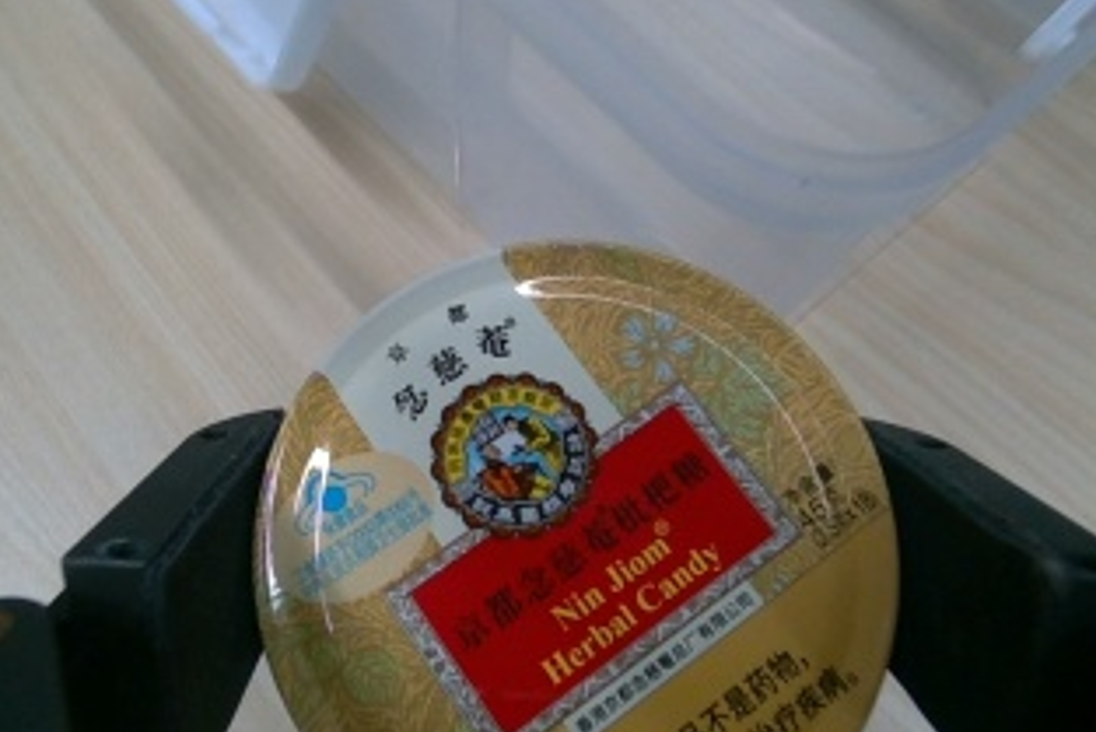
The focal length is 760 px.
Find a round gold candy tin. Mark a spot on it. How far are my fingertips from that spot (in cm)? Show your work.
Where the fingertips would meet: at (542, 443), depth ≈ 11.2 cm
Round gold candy tin: at (579, 548), depth ≈ 7.1 cm
Ahead = object depth - fingertip depth = 7.1 - 11.2 = -4.1 cm
Right of the fingertips ≈ 0.0 cm
Down from the fingertips ≈ 0.7 cm
Straight-line distance = sqrt(ahead^2 + right^2 + down^2) = sqrt((-4.1)^2 + 0.0^2 + 0.7^2) = 4.2 cm
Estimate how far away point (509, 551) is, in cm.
7.1
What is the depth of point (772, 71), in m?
0.266
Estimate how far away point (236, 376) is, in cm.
21.6
